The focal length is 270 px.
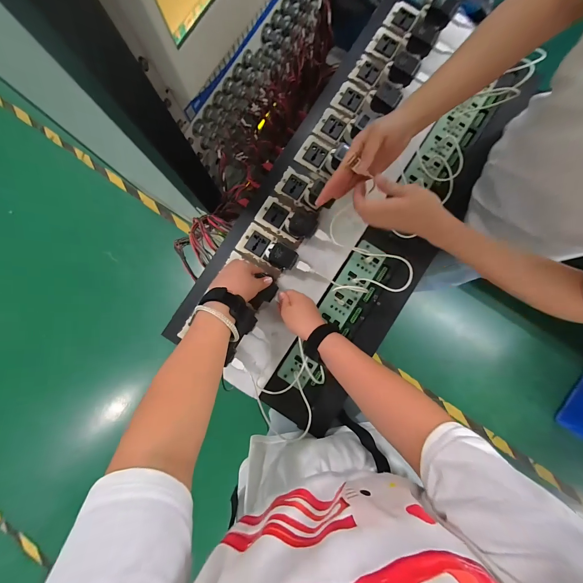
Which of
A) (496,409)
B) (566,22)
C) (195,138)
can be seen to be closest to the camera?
(566,22)

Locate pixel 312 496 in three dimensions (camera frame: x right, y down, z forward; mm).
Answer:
(21, 206, 268)

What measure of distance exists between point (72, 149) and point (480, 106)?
1.854m

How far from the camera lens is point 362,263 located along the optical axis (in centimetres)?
54.6

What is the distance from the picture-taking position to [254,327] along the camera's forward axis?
49.4 cm

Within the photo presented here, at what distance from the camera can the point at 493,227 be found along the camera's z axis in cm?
47.6

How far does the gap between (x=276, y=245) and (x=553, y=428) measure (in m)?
1.597

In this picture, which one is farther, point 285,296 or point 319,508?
point 285,296

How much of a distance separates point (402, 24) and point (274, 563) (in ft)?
2.888

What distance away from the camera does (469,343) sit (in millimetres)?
1352

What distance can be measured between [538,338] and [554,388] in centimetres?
23.7

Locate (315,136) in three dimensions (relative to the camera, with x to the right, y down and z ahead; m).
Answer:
(0.050, -0.323, 0.555)

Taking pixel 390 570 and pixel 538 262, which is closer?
pixel 390 570

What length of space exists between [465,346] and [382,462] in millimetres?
1245

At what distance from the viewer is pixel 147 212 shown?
1.633 meters

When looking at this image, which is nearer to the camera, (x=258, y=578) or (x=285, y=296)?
(x=258, y=578)

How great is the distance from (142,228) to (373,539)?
182.0 cm

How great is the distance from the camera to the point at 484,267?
0.363 meters

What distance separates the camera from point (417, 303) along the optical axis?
55.44 inches

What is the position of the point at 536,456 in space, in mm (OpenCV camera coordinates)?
(1151, 777, 1256)

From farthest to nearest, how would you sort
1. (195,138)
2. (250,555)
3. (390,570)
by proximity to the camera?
1. (195,138)
2. (250,555)
3. (390,570)

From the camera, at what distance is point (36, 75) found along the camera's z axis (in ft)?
2.828

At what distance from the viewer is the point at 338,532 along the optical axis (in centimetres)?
21.2
